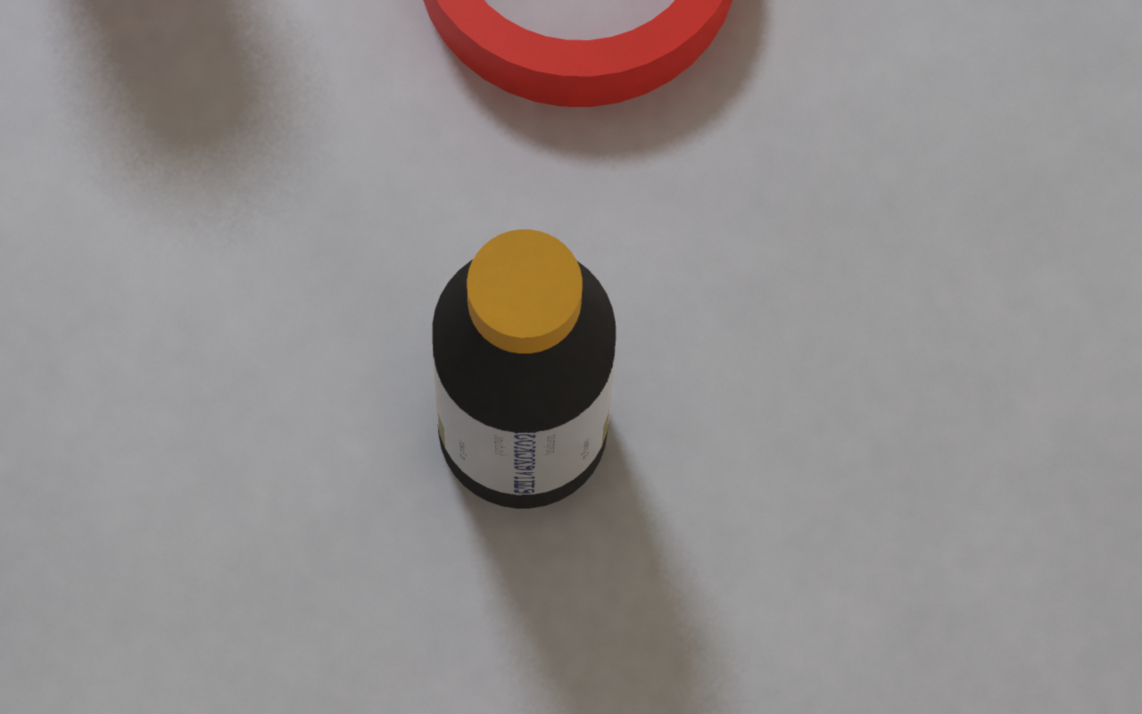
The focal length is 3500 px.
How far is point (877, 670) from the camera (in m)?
1.01
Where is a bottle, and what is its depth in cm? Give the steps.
Pixel: (523, 370)
Endpoints: (434, 369), (613, 369)
Apparent size = 613 − 434 = 179 px
Physical size ≈ 4.8 cm
Depth = focal length × physical size / apparent size = 3500 × 4.8 / 179 = 93.9 cm
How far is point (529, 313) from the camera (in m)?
0.91
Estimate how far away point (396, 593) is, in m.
1.01
